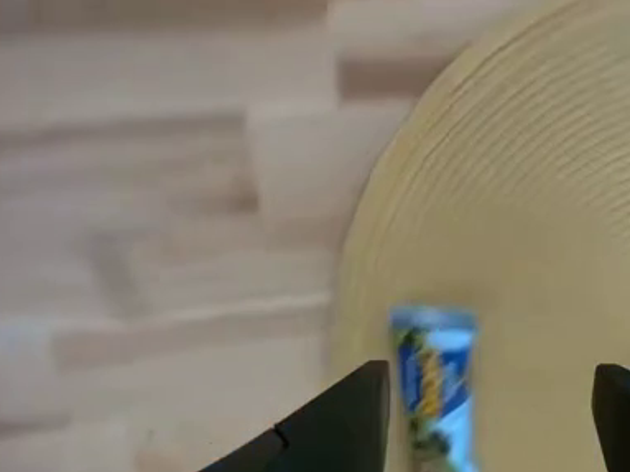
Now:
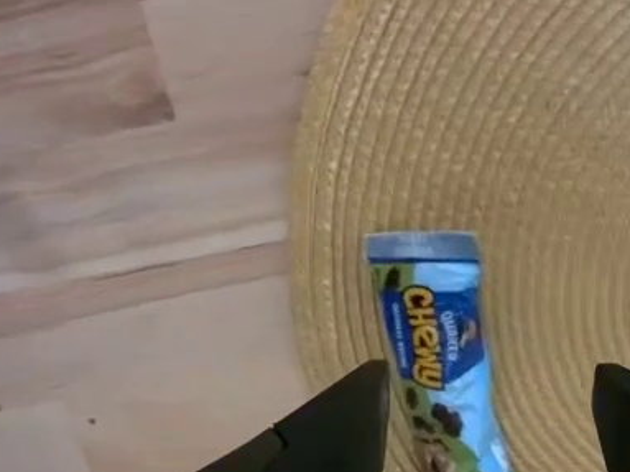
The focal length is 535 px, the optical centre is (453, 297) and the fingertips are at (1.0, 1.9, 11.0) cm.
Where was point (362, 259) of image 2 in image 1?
[386, 324]
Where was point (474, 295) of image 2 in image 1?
[467, 354]
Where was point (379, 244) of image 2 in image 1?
[401, 314]
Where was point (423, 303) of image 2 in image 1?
[430, 359]
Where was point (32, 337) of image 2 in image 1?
[111, 367]
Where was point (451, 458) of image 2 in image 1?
[440, 471]
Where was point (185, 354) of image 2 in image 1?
[236, 387]
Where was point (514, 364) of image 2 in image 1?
[489, 404]
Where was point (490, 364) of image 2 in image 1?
[474, 403]
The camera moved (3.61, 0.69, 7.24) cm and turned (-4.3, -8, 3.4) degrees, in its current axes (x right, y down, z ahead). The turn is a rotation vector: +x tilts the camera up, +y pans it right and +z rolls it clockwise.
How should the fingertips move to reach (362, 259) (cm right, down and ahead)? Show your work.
Same point in image 1: (386, 324)
Lens distortion: small
Without the rotation = (386, 324) rotated by (4.3, 8, -3.4) degrees = (462, 285)
Shift in x = 462 − 362 = 100 px
Pixels from centre = 462 − 453 = 9 px
Depth = (focal length × move right − pixels from centre × move ahead) / shift = (535 × 3.61 − 9 × 7.24) / 100 = (1931.35 − 65.16) / 100 = 1866.19 / 100 = 18.7 cm
Right of the camera = (x − centre x) × depth / focal length = (362 − 453) × 18.7 / 535 = -3.2 cm
Down from the camera = (y − centre y) × depth / focal length = (259 − 297) × 18.7 / 535 = -1.3 cm
Offset = (right, down, depth) − fingertips = (-3.2, -1.3, 18.7) − (1.0, 1.9, 11.0) = (-4.2, -3.2, 7.7) cm
Is that point where the fingertips would close? no
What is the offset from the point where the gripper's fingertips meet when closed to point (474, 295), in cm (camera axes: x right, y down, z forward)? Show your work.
Same point in image 1: (467, 354)
Lens distortion: small
Without the rotation = (467, 354) rotated by (4.3, 8, -3.4) degrees = (544, 311)
Shift in x = 544 − 474 = 70 px
Pixels from centre = 544 − 453 = 91 px
Depth = (focal length × move right − pixels from centre × move ahead) / shift = (535 × 3.61 − 91 × 7.24) / 70 = (1931.35 − 658.84) / 70 = 1272.51 / 70 = 18.2 cm
Right of the camera = (x − centre x) × depth / focal length = (474 − 453) × 18.2 / 535 = 0.7 cm
Down from the camera = (y − centre y) × depth / focal length = (295 − 297) × 18.2 / 535 = -0.1 cm
Offset = (right, down, depth) − fingertips = (0.7, -0.1, 18.2) − (1.0, 1.9, 11.0) = (-0.3, -2.0, 7.2) cm
Is that point where the fingertips would close? no
